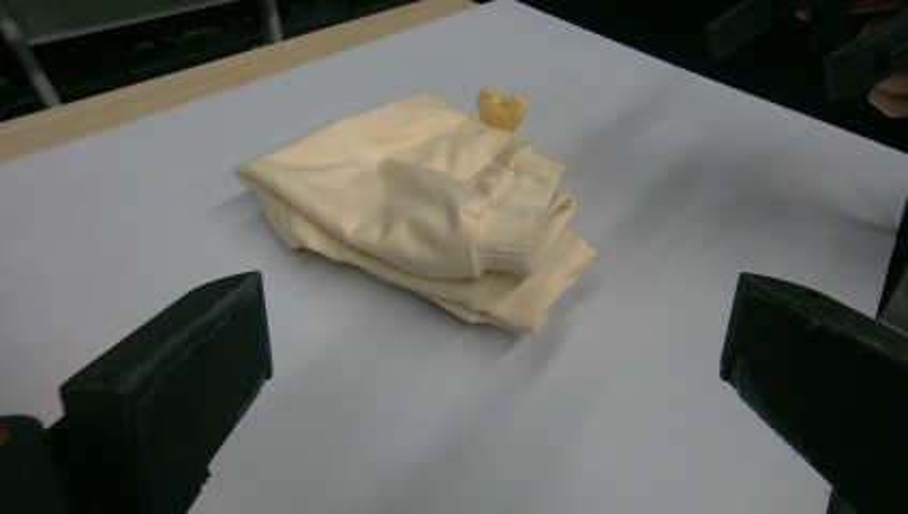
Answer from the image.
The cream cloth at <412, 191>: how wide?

0.207 meters.

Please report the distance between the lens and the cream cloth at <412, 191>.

0.262 meters.

